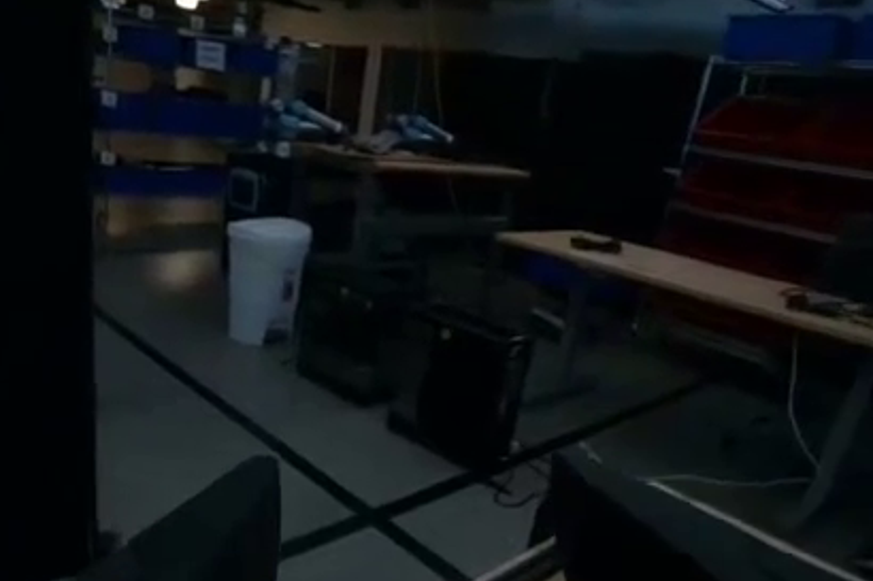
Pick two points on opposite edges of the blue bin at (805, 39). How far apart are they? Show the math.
True span ~ 54.1 cm
Edge pixels: (725, 39), (848, 39)
Span in pixels = 848 - 725 = 123 px
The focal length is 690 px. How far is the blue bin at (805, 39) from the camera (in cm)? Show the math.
Depth = focal length * true span / span in pixels = 690 * 54.1 / 123 = 303.5 cm
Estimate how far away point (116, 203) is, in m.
4.662
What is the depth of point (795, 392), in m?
2.652
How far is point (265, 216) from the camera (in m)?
3.880
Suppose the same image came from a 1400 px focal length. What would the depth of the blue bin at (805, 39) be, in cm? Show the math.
Depth = focal length * true span / span in pixels = 1400 * 54.1 / 123 = 615.8 cm
